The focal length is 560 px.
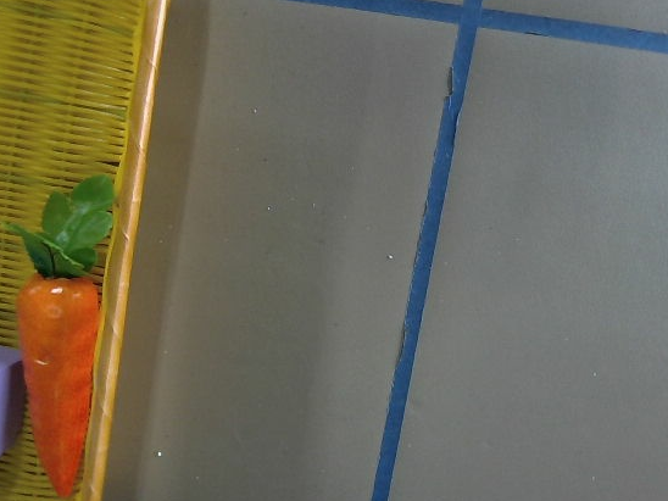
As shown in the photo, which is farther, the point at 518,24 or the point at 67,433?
the point at 67,433

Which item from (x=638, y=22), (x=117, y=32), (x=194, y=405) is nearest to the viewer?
(x=638, y=22)

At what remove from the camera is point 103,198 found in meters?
0.325

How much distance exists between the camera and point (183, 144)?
33.5cm

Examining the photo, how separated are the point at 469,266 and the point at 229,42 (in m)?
0.189

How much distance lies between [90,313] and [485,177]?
9.26 inches

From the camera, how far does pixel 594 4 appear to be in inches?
11.89

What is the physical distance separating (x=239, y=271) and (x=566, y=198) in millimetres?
194

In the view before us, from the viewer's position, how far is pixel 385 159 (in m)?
0.324

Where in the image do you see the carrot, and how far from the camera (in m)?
(61,376), 0.321 m

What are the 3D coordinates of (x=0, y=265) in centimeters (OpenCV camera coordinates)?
(-20.3, 0.9, 34.8)

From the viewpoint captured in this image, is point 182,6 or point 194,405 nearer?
point 182,6

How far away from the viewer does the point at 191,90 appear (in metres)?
0.330

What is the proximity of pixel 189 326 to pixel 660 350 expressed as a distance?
0.910 feet

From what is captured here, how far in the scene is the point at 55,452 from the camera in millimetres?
335

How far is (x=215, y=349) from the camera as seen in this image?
0.348 metres

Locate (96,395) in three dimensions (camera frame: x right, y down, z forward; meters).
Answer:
(-0.122, 0.075, 0.294)

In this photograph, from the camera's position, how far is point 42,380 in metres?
0.320
